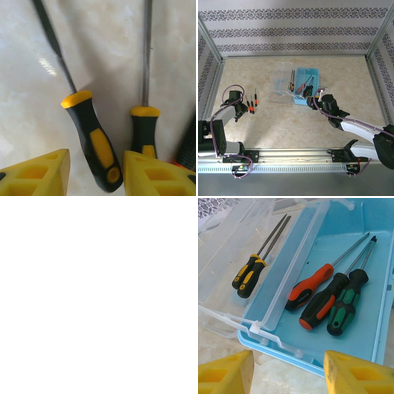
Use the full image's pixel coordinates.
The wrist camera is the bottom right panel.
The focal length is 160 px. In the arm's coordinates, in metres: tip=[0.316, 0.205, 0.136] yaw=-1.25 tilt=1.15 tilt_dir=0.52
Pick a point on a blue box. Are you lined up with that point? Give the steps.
Blue box: pixel (292, 355)
Where the gripper would land if it went straight down: (316, 376)
Gap right in the picture ≈ -0.023 m
Gap up in the picture ≈ 0.021 m
Picture right, in the arm's axes = (cos(yaw), sin(yaw)) = (cos(-1.25), sin(-1.25)) = (0.315, -0.949)
Picture up, in the arm's axes = (-sin(yaw), cos(yaw)) = (0.949, 0.315)
Move = gap right × picture right + gap up × picture up = -0.023 × (0.315, -0.949) + 0.021 × (0.949, 0.315) = (0.013, 0.028) m
New position = tip + move = (0.316, 0.205) + (0.013, 0.028) = (0.329, 0.233) m
Distance to move = √(0.013² + 0.028²) = 0.031 m
Lined up (within 0.02 m)? 0.031 ≥ 0.02, so no
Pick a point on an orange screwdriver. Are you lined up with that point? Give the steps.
Orange screwdriver: pixel (310, 287)
Where the gripper would land if it went straight down: (316, 376)
Gap right in the picture ≈ -0.006 m
Gap up in the picture ≈ 0.134 m
Picture right, in the arm's axes = (cos(yaw), sin(yaw)) = (cos(-1.25), sin(-1.25)) = (0.315, -0.949)
Picture up, in the arm's axes = (-sin(yaw), cos(yaw)) = (0.949, 0.315)
Move = gap right × picture right + gap up × picture up = -0.006 × (0.315, -0.949) + 0.134 × (0.949, 0.315) = (0.125, 0.048) m
New position = tip + move = (0.316, 0.205) + (0.125, 0.048) = (0.441, 0.253) m
Distance to move = √(0.125² + 0.048²) = 0.134 m
Lined up (within 0.02 m)? 0.134 ≥ 0.02, so no
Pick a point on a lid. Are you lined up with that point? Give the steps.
Lid: pixel (210, 251)
Where the gripper would land if it went straight down: (316, 376)
Gap right in the picture ≈ -0.122 m
Gap up in the picture ≈ 0.167 m
Picture right, in the arm's axes = (cos(yaw), sin(yaw)) = (cos(-1.25), sin(-1.25)) = (0.315, -0.949)
Picture up, in the arm's axes = (-sin(yaw), cos(yaw)) = (0.949, 0.315)
Move = gap right × picture right + gap up × picture up = -0.122 × (0.315, -0.949) + 0.167 × (0.949, 0.315) = (0.120, 0.168) m
New position = tip + move = (0.316, 0.205) + (0.120, 0.168) = (0.436, 0.373) m
Distance to move = √(0.120² + 0.168²) = 0.206 m
Lined up (within 0.02 m)? 0.206 ≥ 0.02, so no
